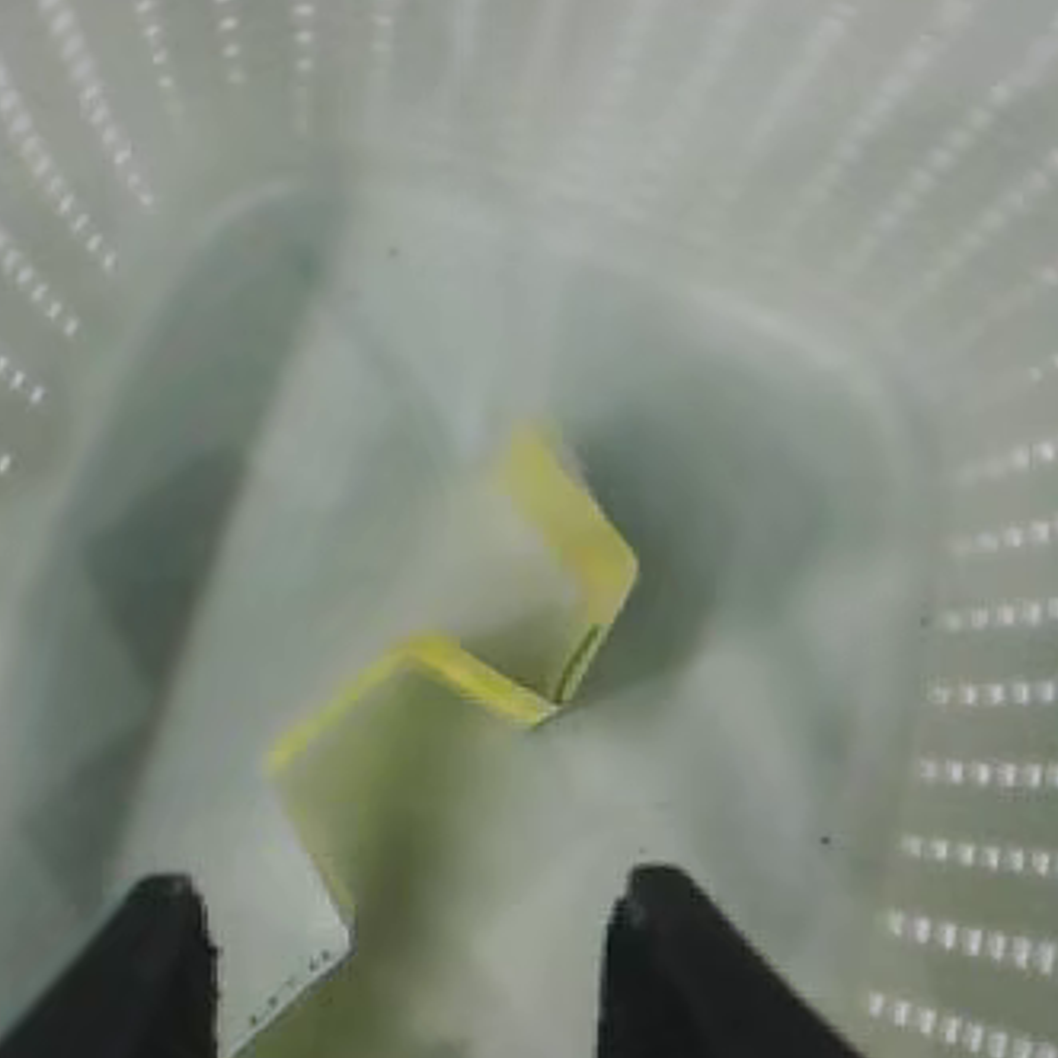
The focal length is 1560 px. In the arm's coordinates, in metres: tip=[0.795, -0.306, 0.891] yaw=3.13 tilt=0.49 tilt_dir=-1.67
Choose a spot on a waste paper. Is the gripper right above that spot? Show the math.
Waste paper: at (423, 832)
Going straight down, the gripper lands at: (356, 816)
Error right in the image ≈ 0.009 m
Error up in the image ≈ -0.002 m
Image right, in the arm's axes = (cos(yaw), sin(yaw)) = (cos(3.13), sin(3.13)) = (-1.000, 0.012)
Image up, in the arm's axes = (-sin(yaw), cos(yaw)) = (-0.012, -1.000)
Move = error right * image right + error up * image up = 0.009 * (-1.000, 0.012) + (-0.002) * (-0.012, -1.000) = (-0.009, 0.002) m
Target = tip + move = (0.795, -0.306) + (-0.009, 0.002) = (0.786, -0.304) m
Length of the move = sqrt((-0.009)^2 + 0.002^2) = 0.009 m
Lined up (within 0.02 m)? 0.009 < 0.02, so yes
